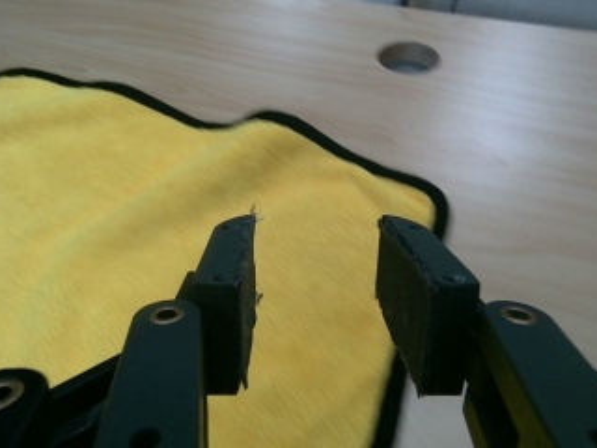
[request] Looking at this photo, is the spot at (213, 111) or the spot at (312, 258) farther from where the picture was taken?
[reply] It's the spot at (213, 111).
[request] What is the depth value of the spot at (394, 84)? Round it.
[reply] Estimated at 30 centimetres.
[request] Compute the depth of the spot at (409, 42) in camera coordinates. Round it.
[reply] It's roughly 34 centimetres from the lens.
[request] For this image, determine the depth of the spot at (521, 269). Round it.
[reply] 20 centimetres, roughly.
